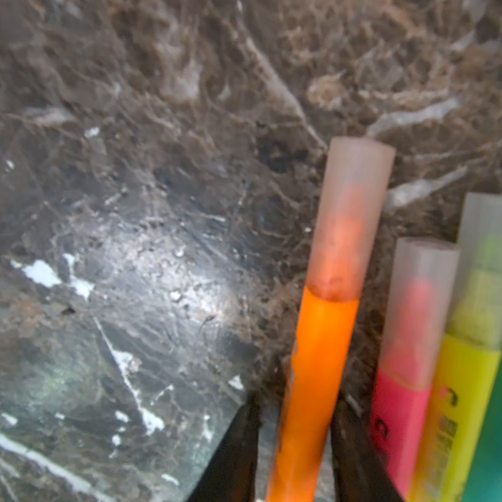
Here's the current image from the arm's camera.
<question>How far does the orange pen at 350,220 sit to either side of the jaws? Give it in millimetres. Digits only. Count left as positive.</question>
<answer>-13</answer>
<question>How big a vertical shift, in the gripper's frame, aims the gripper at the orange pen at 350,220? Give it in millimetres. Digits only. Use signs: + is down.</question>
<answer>-64</answer>
